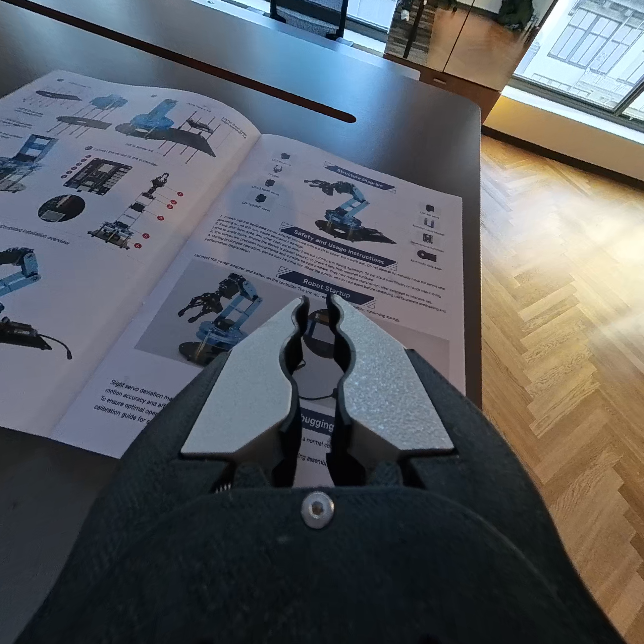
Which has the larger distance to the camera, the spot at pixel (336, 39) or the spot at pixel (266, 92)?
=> In this photo, of the spot at pixel (336, 39) and the spot at pixel (266, 92), the more distant one is the spot at pixel (336, 39).
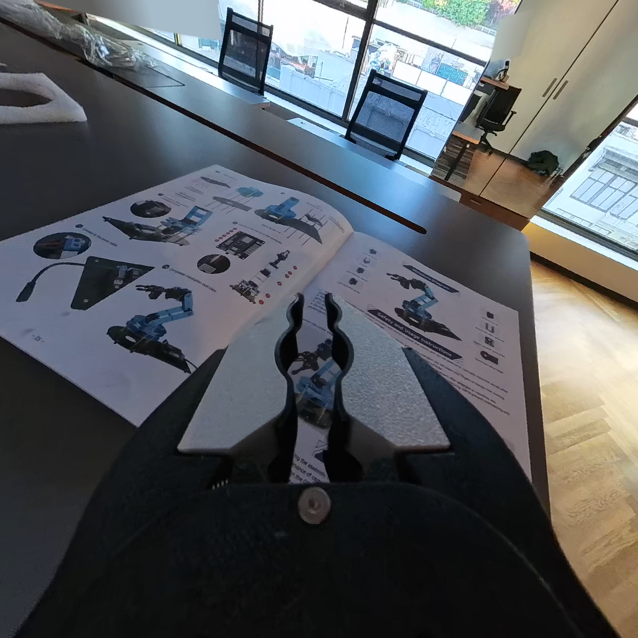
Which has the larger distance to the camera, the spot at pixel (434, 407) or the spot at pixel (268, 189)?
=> In this photo, of the spot at pixel (434, 407) and the spot at pixel (268, 189), the more distant one is the spot at pixel (268, 189).
